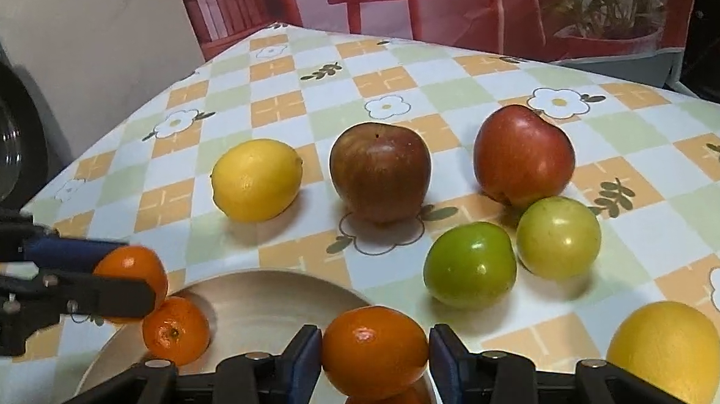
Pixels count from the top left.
the checked tablecloth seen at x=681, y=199 distance from the lemon seen at x=257, y=179: 12 inches
camera range to the lemon: 11 inches
distance from camera to the checked tablecloth: 11 inches
